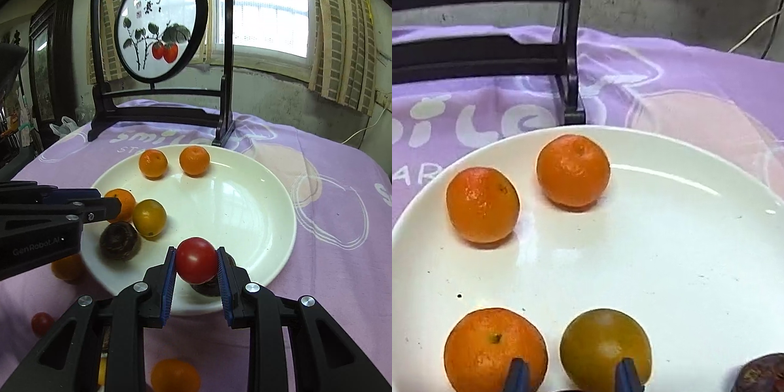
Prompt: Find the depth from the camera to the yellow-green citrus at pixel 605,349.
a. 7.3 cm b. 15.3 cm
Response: b

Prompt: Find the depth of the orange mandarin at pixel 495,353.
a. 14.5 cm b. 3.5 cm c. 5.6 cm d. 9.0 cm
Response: a

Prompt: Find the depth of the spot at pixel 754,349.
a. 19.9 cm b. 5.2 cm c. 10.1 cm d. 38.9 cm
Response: a

